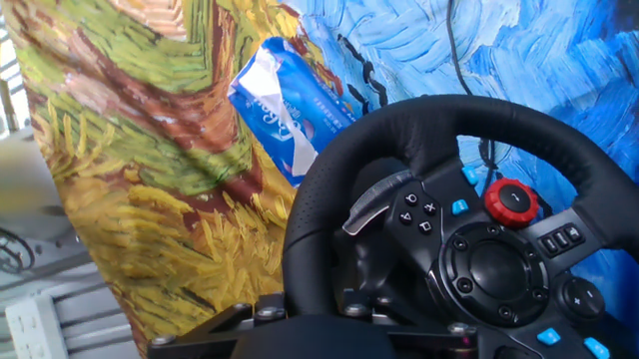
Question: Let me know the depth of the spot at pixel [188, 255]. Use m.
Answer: 0.583

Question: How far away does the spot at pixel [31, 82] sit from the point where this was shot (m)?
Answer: 0.619

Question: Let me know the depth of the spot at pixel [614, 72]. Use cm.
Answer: 37.5

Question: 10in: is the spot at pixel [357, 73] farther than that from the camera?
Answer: yes

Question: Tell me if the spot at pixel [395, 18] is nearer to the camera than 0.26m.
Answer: no

